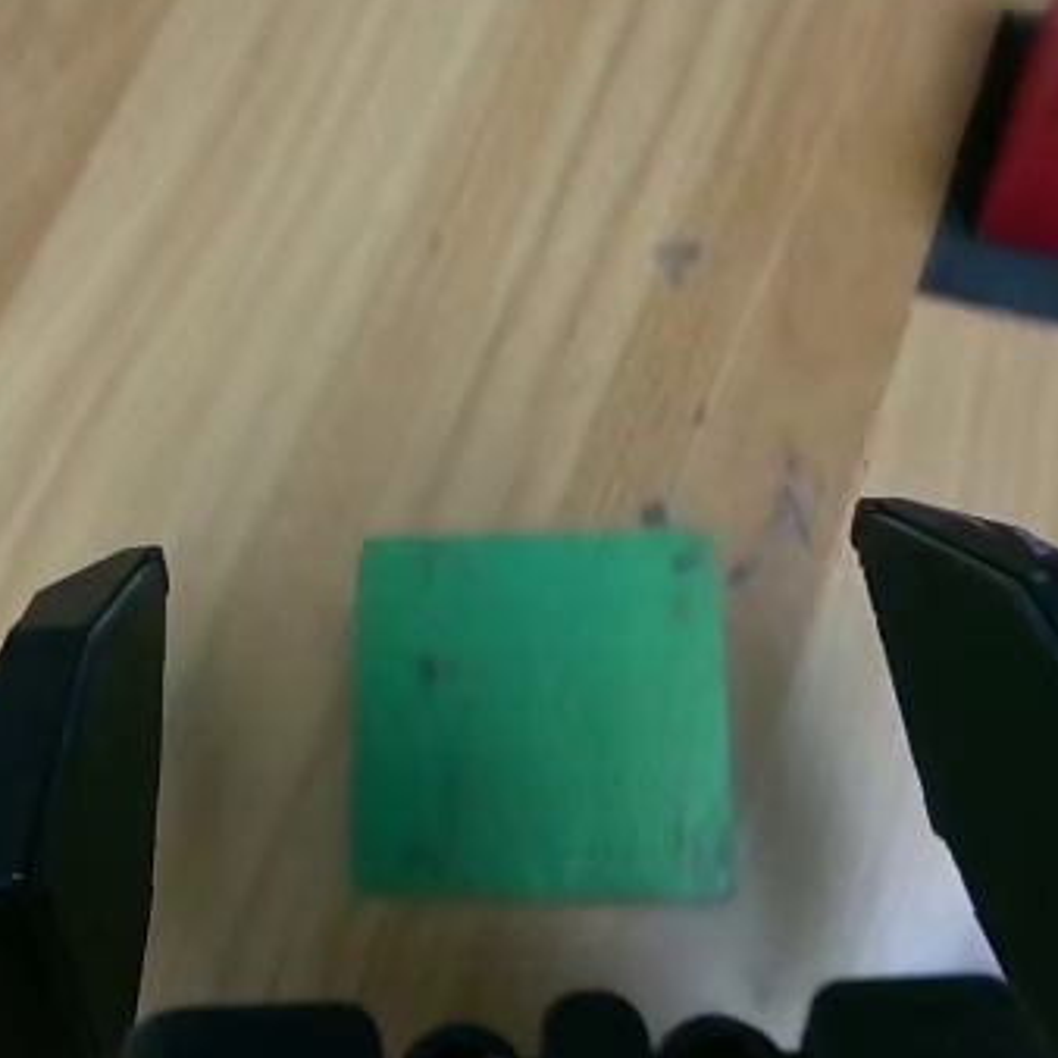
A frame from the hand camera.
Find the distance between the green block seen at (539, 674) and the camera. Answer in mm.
135 millimetres or so.
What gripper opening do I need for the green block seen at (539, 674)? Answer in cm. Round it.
About 4 centimetres across.
